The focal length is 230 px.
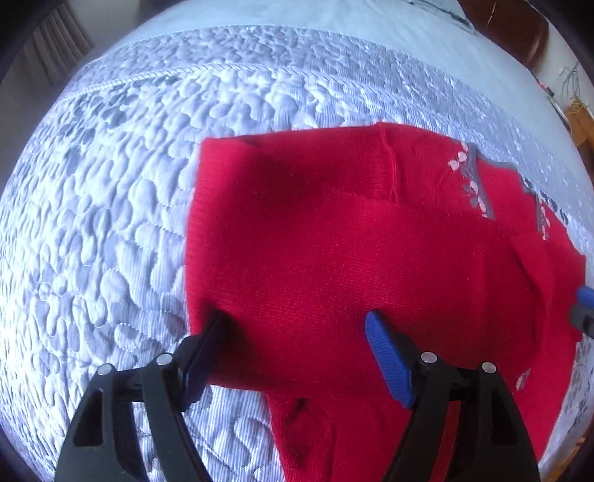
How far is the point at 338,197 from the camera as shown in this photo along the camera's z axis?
0.127 metres

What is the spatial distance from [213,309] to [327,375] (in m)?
0.067

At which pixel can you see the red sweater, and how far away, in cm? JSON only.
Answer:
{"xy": [371, 260], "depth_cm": 11.8}

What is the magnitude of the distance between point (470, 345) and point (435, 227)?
86 millimetres

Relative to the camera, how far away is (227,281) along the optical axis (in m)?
0.108

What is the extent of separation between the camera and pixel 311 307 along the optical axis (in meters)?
0.109

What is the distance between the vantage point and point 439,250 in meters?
0.124

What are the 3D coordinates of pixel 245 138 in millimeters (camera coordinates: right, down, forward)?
(-34, -78, 138)

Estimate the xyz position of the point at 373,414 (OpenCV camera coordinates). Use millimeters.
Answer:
(44, 92, 101)

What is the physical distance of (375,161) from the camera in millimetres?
140

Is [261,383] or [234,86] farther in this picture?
[234,86]

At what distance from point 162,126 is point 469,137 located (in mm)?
306

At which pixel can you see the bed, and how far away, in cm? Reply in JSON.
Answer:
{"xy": [111, 223], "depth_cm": 11.6}

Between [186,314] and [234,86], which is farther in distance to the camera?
[234,86]

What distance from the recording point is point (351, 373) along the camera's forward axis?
0.347 ft

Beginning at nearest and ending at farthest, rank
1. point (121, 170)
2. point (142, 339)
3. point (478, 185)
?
point (142, 339), point (121, 170), point (478, 185)

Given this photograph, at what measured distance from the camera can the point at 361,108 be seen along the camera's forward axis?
161mm

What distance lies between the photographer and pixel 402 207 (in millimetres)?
131

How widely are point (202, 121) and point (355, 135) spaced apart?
0.376ft
